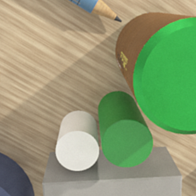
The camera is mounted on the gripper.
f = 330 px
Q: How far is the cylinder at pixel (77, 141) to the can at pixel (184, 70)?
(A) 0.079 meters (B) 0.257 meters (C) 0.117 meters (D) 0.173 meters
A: C
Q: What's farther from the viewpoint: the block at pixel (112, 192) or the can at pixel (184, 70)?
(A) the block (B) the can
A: A
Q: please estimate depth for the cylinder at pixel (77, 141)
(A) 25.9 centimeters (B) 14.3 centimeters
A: A
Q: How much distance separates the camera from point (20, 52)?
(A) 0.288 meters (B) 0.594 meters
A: A
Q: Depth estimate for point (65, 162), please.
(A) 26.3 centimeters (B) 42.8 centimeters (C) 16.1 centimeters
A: A
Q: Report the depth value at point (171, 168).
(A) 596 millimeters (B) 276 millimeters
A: B
